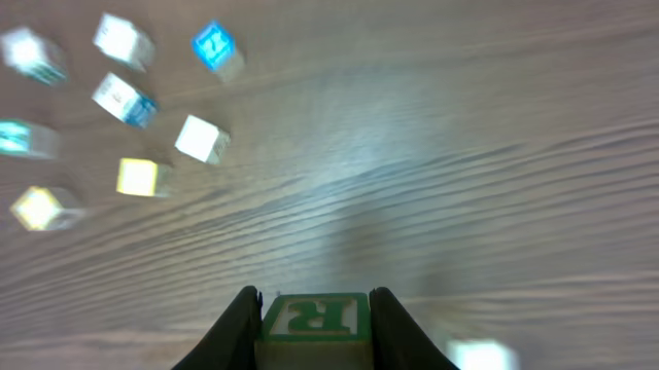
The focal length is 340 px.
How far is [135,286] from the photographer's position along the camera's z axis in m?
0.319

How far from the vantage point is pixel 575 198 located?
0.287m

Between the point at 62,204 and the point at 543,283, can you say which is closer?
the point at 543,283

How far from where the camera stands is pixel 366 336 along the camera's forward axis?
0.077 metres

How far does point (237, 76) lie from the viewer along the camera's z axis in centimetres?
32.7

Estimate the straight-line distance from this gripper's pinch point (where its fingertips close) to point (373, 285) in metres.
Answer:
0.215

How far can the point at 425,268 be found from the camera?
0.967 ft

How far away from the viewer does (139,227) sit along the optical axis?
0.324 meters

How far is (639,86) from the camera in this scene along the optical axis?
29.0cm

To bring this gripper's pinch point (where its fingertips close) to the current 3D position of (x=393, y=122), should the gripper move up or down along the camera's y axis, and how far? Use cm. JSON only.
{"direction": "up", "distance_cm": 9.1}

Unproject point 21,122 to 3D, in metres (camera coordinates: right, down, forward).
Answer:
(-0.288, -0.057, 0.313)

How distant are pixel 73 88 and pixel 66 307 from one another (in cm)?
22.1

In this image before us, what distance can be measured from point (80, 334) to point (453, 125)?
0.406 metres

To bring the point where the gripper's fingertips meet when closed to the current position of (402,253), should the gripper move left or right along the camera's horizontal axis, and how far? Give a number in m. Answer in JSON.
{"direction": "right", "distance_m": 0.068}

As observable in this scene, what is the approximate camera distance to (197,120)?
0.294 metres

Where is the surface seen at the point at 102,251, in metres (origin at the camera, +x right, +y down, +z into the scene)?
(-0.220, 0.067, 0.325)

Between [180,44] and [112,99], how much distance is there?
8.6 cm

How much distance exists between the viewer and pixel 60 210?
0.992 feet

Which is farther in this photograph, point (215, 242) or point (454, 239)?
point (215, 242)

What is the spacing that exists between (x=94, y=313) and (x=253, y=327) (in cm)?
33.0

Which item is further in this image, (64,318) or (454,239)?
(64,318)

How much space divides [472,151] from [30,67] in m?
0.421

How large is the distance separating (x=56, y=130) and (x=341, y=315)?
391mm

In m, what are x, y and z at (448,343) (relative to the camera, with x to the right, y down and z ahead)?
(0.106, 0.139, 0.288)

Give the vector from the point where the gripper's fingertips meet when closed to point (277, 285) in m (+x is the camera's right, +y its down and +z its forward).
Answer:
(-0.044, 0.059, 0.211)
